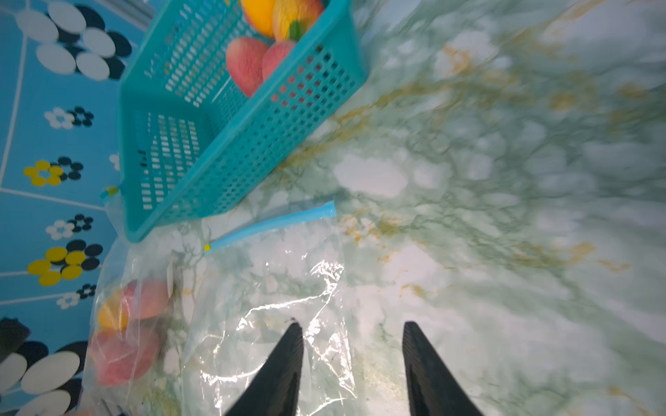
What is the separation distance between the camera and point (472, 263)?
0.192m

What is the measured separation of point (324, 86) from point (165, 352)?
0.461 metres

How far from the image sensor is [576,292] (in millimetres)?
160

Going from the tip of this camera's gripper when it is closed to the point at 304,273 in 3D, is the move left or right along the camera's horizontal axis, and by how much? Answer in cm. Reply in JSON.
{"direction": "left", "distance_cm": 4.8}

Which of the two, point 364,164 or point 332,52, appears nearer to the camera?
point 332,52

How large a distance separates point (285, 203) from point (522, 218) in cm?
24.4

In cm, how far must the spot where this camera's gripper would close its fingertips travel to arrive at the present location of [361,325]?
14.7

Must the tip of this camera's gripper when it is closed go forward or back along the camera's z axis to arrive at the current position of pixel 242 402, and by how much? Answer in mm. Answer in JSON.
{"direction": "back", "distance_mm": 39}

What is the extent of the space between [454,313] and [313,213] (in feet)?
0.526

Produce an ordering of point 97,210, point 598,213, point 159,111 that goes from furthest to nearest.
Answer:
1. point 97,210
2. point 159,111
3. point 598,213

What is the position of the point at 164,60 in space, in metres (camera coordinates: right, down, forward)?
(-0.282, -0.207, 0.360)

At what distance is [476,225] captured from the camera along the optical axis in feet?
0.639

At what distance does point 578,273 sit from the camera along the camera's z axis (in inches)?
6.33

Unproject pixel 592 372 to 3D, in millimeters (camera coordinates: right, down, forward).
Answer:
(160, 103, 151)

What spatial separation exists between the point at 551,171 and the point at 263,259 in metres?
0.306

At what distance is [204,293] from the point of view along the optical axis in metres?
0.354

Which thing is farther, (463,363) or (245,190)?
(245,190)

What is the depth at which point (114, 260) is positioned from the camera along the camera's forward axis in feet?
1.698

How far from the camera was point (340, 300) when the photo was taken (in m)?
0.243

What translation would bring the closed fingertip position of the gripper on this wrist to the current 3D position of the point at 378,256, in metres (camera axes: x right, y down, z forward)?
(0.032, -0.002, 0.135)

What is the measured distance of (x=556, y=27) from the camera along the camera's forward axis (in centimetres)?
18.7

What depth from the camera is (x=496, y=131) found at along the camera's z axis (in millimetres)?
197

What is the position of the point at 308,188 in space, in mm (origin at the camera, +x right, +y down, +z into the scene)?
(-45, -18, 284)

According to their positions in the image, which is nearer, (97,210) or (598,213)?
(598,213)

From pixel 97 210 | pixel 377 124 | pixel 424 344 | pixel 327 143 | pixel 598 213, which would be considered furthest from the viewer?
pixel 97 210

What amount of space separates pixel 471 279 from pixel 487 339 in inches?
1.64

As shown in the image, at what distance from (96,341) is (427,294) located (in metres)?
0.498
